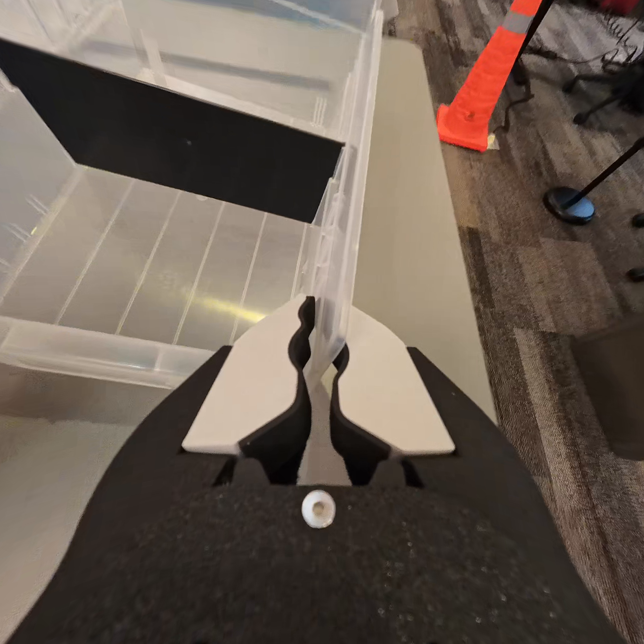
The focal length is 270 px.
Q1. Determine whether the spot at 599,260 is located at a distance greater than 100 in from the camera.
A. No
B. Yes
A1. A.

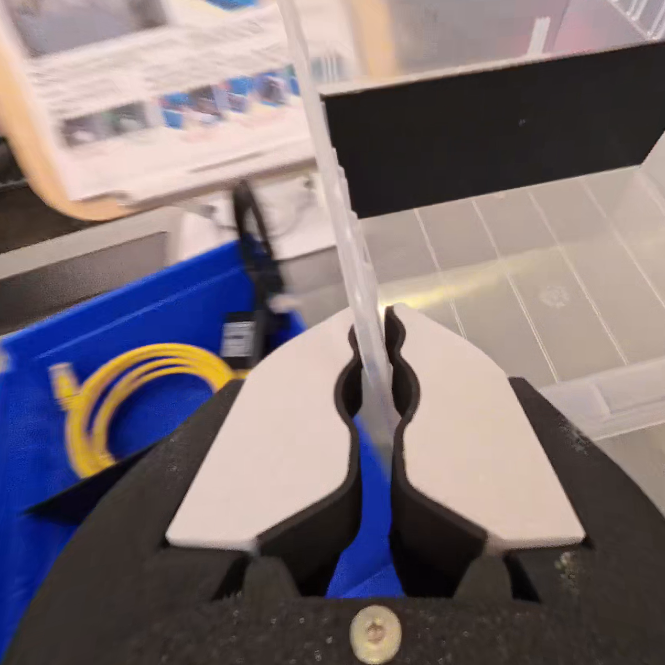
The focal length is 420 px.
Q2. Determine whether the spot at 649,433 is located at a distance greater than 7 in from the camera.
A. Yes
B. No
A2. A.

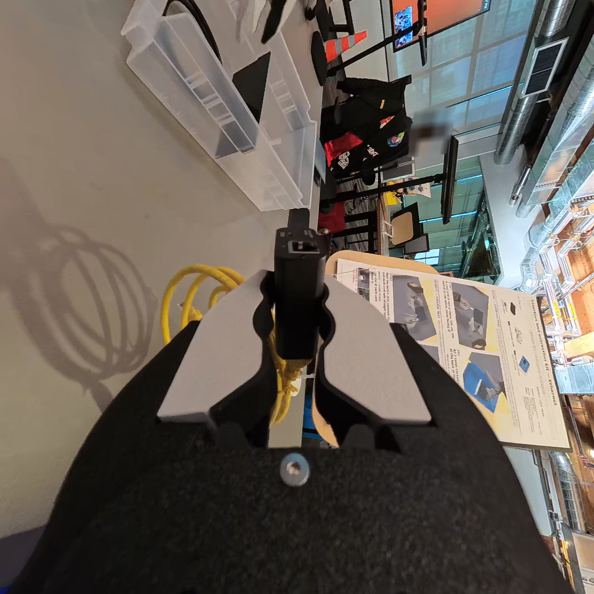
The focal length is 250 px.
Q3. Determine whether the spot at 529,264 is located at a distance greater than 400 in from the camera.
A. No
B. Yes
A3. A.

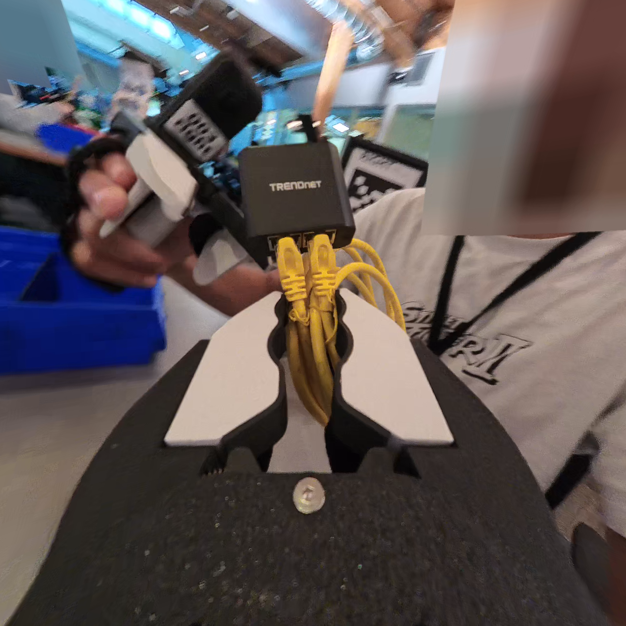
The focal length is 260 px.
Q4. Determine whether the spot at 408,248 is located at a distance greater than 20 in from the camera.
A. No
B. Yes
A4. A.

